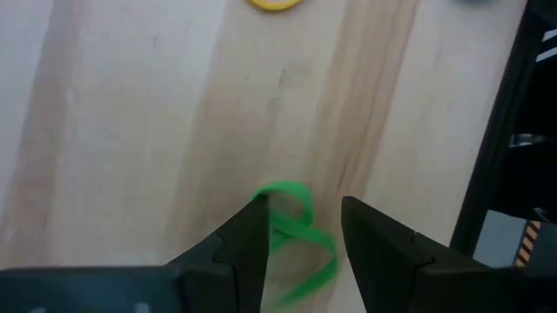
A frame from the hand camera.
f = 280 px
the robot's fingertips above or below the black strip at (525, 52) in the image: below
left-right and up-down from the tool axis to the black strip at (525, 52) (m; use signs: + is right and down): (0.12, -0.06)
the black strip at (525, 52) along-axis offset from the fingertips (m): 0.06
